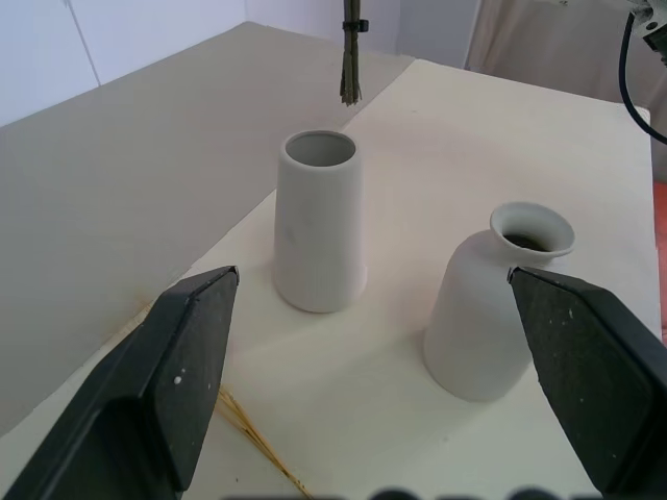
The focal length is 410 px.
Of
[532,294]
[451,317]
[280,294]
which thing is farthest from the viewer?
[280,294]

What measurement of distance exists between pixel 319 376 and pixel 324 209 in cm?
12.7

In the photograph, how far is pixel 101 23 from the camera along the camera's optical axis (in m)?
0.611

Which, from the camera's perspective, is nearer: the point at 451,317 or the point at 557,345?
the point at 557,345

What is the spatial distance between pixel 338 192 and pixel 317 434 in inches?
6.52

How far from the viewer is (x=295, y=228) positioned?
0.953 feet

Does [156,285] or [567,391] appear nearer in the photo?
[567,391]

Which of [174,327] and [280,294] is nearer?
[174,327]

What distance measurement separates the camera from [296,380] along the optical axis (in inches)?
12.02

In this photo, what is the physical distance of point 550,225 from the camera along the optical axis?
23.6cm

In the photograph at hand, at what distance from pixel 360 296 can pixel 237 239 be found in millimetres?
138

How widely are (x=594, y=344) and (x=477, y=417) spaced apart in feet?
0.811

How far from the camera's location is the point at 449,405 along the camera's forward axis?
295 millimetres

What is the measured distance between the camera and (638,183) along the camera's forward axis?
49.4 cm

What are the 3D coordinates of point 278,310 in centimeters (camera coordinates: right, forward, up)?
(-4.7, 34.9, -5.0)

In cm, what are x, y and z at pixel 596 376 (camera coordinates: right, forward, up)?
(4.6, 7.0, -2.2)

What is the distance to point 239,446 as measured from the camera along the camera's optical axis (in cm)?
27.1

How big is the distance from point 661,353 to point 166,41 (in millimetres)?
848

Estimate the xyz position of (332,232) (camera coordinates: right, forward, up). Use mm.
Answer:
(-1, 293, 14)

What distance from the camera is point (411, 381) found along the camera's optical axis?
30.7cm

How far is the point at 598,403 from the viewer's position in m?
0.070

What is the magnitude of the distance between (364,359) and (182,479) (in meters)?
0.262

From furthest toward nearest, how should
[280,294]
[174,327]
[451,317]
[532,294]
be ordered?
[280,294]
[451,317]
[532,294]
[174,327]
